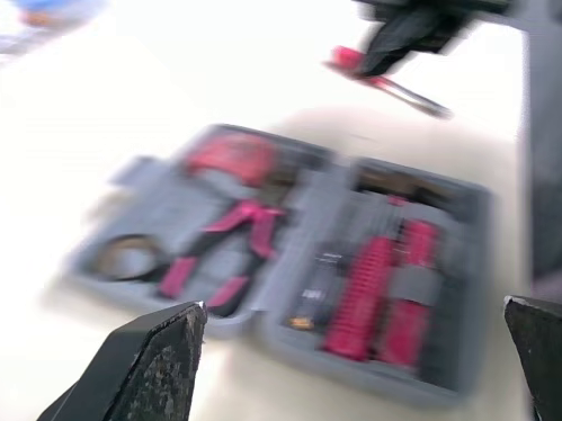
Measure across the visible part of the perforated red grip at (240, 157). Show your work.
True size ≈ 6.2 cm
Edge pixels: (196, 148), (274, 165)
Size in the image = √((274 - 196)² + (165 - 148)²) = 80 px
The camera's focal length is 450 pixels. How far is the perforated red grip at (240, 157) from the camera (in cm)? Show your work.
Depth = focal length × true size / size in the image = 450 × 6.2 / 80 = 34.9 cm
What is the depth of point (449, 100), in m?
0.484
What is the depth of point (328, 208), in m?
0.317
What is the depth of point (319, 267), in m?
0.283
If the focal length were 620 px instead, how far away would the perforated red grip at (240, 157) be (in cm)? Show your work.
Depth = focal length × true size / size in the image = 620 × 6.2 / 80 = 48.0 cm
